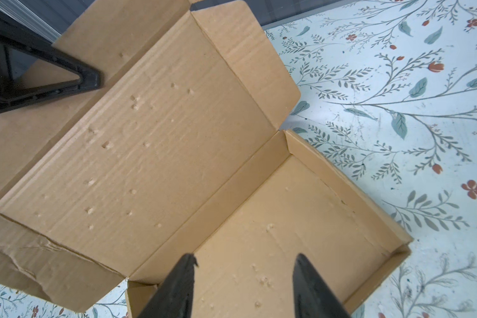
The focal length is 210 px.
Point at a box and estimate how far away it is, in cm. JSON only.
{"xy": [122, 177], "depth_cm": 23.2}
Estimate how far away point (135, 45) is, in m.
0.192
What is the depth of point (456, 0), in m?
0.299
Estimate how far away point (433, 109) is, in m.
0.253
